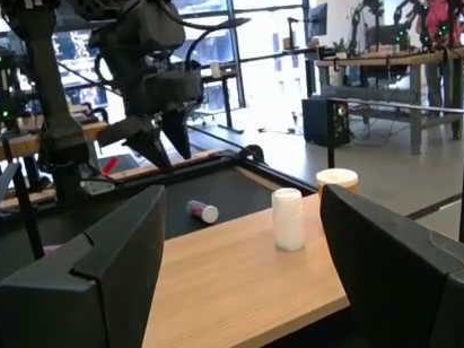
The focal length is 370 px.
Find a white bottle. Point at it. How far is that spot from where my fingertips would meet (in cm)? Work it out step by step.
Where the fingertips would meet: at (252, 205), depth ≈ 10.9 cm
White bottle: at (288, 216), depth ≈ 42.5 cm
Forward = object depth - fingertip depth = 42.5 - 10.9 = 31.6 cm
Right of the fingertips ≈ 7.3 cm
Down from the fingertips ≈ 6.7 cm
Straight-line distance = √(forward² + right² + down²) = √(31.6² + 7.3² + 6.7²) = 33.1 cm
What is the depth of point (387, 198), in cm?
221.7
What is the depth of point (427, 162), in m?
2.69
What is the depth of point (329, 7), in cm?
350.1
